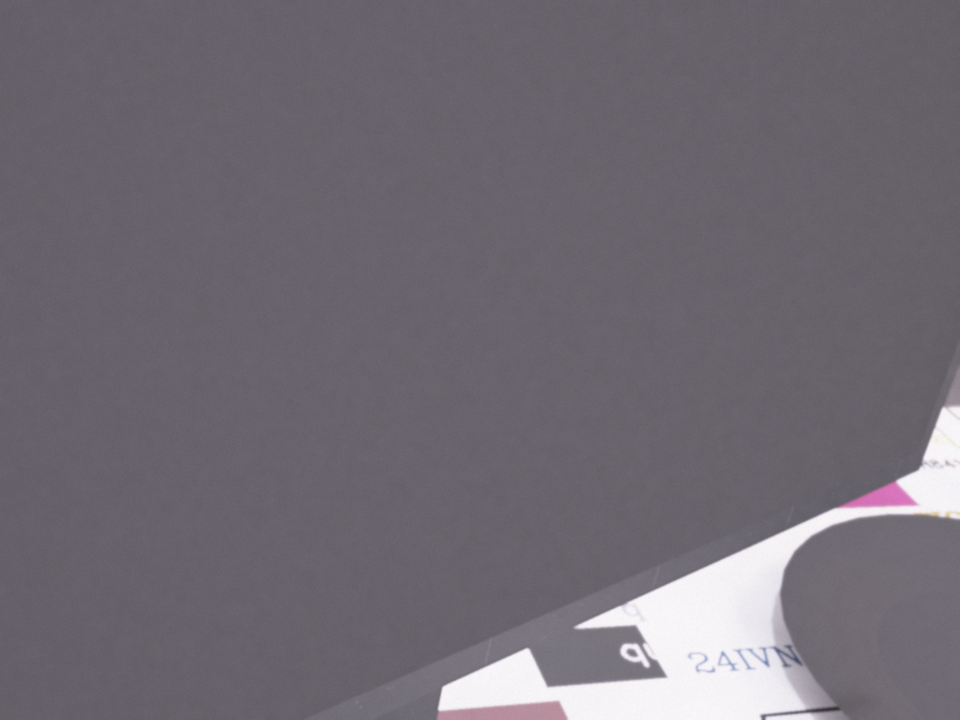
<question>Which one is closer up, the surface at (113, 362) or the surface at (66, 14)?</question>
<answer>surface at (66, 14)</answer>
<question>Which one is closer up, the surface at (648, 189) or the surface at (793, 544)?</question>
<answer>surface at (648, 189)</answer>
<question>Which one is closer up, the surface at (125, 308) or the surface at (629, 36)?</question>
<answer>surface at (125, 308)</answer>
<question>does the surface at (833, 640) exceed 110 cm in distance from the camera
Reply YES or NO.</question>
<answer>NO</answer>
